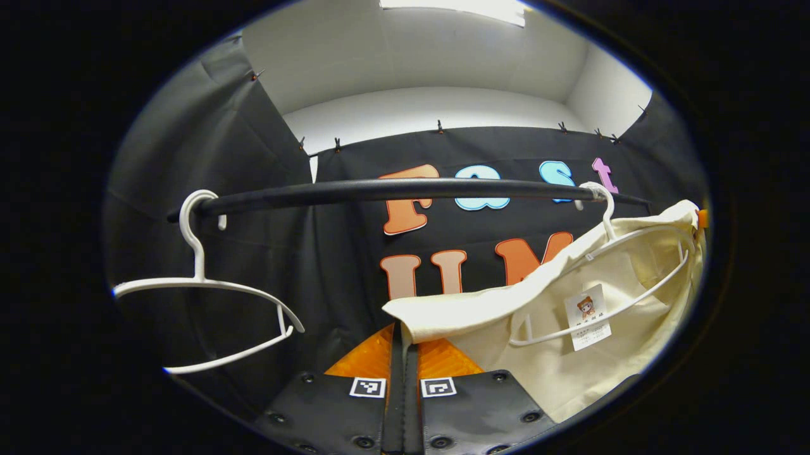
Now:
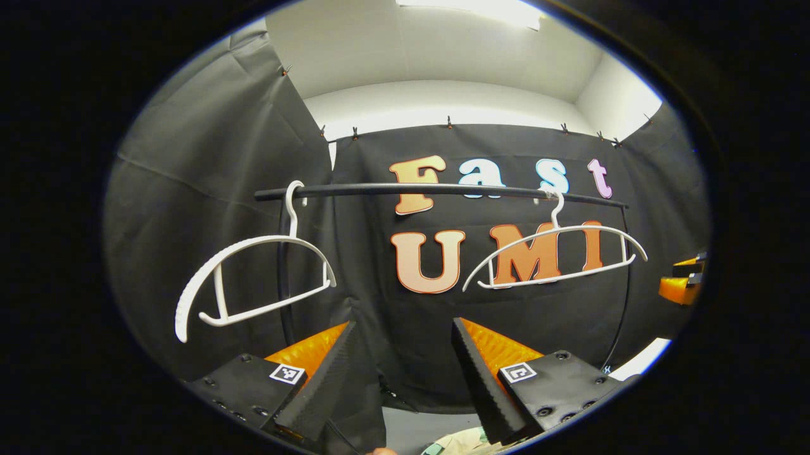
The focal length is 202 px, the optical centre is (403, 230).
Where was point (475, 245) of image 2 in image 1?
[479, 265]
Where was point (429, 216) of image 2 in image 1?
[424, 235]
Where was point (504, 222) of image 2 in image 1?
[510, 236]
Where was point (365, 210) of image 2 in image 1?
[349, 230]
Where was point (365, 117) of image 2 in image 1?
[351, 129]
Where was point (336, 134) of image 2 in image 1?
[318, 147]
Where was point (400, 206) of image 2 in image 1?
[388, 225]
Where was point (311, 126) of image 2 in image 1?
[287, 138]
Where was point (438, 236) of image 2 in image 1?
[435, 258]
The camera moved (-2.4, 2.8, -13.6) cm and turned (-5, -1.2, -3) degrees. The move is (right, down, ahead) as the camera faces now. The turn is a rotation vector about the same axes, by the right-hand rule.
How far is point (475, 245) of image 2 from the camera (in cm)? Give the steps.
Same point in image 1: (479, 265)
Lens distortion: small
Without the rotation = (479, 265) rotated by (5, 1.2, 3) degrees = (481, 251)
Parallax in x = 481 - 475 = 6 px, too small to triangulate
Depth ~ 83.8 cm
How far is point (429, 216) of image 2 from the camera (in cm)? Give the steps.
Same point in image 1: (424, 235)
Lens distortion: small
Without the rotation = (424, 235) rotated by (5, 1.2, 3) degrees = (428, 219)
Parallax in y = 219 - 216 = 3 px, too small to triangulate
Depth ~ 90.3 cm
